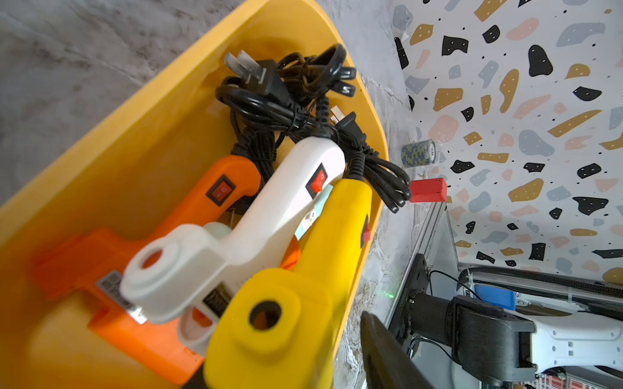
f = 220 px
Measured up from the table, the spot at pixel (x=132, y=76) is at 0 cm.
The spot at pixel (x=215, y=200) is 4 cm above the table.
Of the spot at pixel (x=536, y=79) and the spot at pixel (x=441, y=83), the spot at pixel (x=536, y=79) is higher.
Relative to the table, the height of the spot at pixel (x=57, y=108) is 0 cm.
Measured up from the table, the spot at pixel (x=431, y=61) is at 3 cm.
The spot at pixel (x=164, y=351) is 3 cm above the table.
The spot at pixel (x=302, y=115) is 7 cm above the table.
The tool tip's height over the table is 9 cm.
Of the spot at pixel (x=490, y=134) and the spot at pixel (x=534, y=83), the spot at pixel (x=490, y=134) is lower.
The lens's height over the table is 16 cm.
